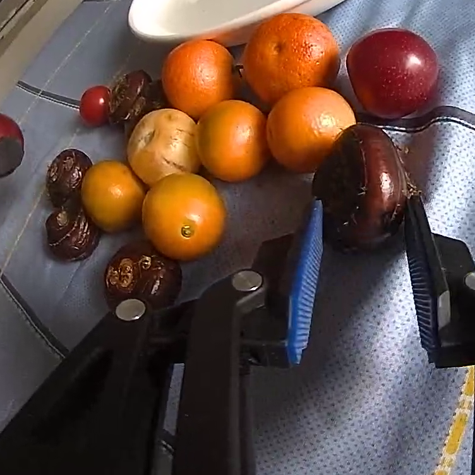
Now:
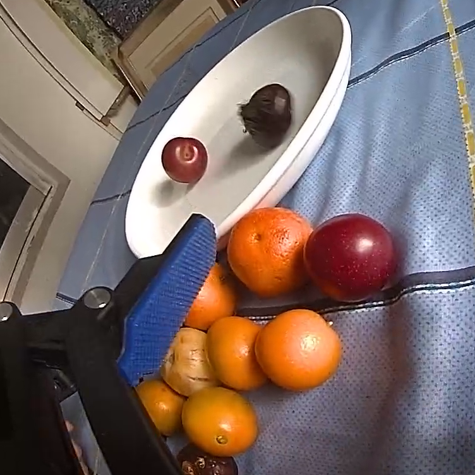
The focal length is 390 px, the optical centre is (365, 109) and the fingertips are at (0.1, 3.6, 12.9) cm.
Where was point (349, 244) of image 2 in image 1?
[398, 55]
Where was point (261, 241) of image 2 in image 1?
[292, 38]
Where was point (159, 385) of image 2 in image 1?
[120, 167]
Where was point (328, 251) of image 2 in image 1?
[375, 55]
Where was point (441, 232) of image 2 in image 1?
out of view
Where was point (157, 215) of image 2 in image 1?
[170, 4]
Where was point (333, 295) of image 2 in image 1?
[365, 100]
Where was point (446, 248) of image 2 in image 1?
out of view
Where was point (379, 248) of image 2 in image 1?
[426, 69]
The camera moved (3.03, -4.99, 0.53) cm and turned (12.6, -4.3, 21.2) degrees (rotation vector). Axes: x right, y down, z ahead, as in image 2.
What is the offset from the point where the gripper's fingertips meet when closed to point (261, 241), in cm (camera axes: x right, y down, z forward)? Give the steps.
In image 1: (292, 38)
Lens distortion: too large to triangulate
Depth ≈ 17.4 cm
Right of the camera ≈ -4.9 cm
Down from the camera ≈ 6.3 cm
Offset = (right, down, depth) - fingertips = (-4.9, 6.3, 17.4) - (0.1, 3.6, 12.9) = (-5.0, 2.7, 4.5) cm
Between the fingers? no
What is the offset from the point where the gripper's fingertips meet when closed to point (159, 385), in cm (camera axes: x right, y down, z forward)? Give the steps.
In image 1: (120, 167)
Lens distortion: too large to triangulate
Depth ≈ 15.3 cm
Right of the camera ≈ -11.4 cm
Down from the camera ≈ 15.3 cm
Offset = (right, down, depth) - fingertips = (-11.4, 15.3, 15.3) - (0.1, 3.6, 12.9) = (-11.5, 11.7, 2.4) cm
Between the fingers? no
